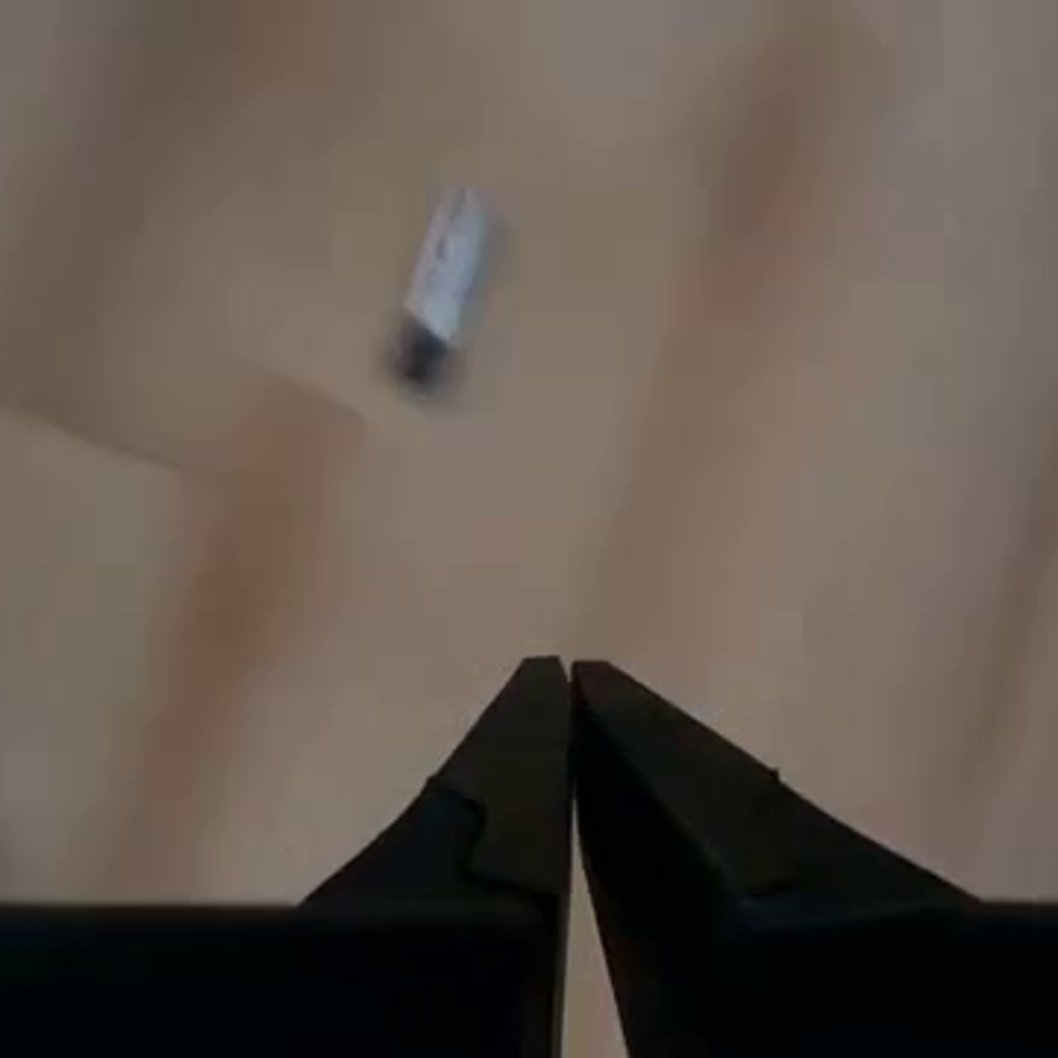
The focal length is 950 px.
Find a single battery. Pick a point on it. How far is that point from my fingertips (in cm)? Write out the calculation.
Where the fingertips would meet: pixel (567, 703), depth ≈ 11.0 cm
Single battery: pixel (451, 283), depth ≈ 20.7 cm
Ahead = object depth - fingertip depth = 20.7 - 11.0 = 9.7 cm
Right of the fingertips ≈ -1.6 cm
Down from the fingertips ≈ -7.4 cm
Straight-line distance = √(ahead² + right² + down²) = √(9.7² + (-1.6)² + (-7.4)²) = 12.3 cm
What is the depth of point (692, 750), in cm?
8.0
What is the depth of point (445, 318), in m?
0.208
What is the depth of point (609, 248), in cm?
21.9
